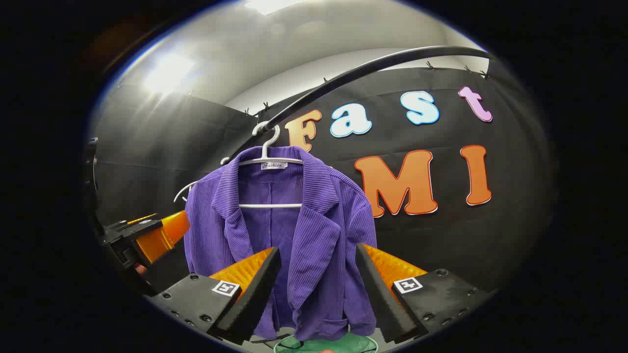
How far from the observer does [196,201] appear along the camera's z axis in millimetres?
273

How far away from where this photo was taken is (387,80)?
743 millimetres

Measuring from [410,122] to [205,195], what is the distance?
34.94 inches

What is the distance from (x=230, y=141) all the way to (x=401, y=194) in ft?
3.975

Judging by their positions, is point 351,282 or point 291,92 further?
point 291,92

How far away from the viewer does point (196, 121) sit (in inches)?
32.73

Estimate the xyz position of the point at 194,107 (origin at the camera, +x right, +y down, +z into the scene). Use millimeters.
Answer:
(-927, -639, 810)

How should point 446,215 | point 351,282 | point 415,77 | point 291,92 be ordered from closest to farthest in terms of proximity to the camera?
point 351,282 < point 446,215 < point 415,77 < point 291,92

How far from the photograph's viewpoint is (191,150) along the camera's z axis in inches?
31.11

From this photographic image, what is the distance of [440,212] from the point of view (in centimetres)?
52.9

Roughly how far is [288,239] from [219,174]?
0.702 feet

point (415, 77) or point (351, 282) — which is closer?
point (351, 282)

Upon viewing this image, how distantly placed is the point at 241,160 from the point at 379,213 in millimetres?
644

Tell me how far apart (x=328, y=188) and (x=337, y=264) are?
17.1cm

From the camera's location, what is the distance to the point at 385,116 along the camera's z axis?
72.0 cm

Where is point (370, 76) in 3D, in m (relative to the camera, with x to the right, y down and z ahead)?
(0.382, -0.816, 0.816)

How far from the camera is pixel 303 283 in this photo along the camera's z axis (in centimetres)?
22.5

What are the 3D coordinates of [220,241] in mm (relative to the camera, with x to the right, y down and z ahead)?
(-188, 139, 250)

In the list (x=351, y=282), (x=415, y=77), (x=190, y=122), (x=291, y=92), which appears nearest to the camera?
(x=351, y=282)

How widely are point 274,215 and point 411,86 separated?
1.041m

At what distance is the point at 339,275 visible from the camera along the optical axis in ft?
0.840

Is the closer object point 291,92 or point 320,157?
point 320,157

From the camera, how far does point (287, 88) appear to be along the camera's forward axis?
1912mm
